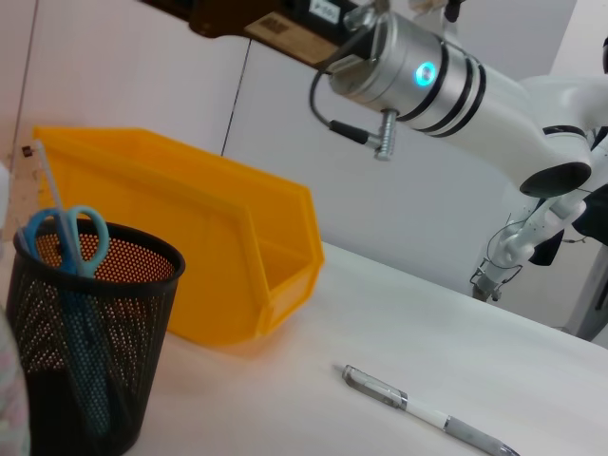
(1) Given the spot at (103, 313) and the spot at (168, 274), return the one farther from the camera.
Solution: spot at (168, 274)
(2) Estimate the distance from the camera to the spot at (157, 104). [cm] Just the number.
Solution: 67.4
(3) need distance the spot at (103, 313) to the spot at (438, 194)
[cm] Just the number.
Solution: 60.2
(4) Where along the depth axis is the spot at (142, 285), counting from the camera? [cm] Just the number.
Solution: 27.7
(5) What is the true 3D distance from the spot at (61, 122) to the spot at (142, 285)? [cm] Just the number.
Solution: 32.4
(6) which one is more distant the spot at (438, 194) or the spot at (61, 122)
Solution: spot at (438, 194)
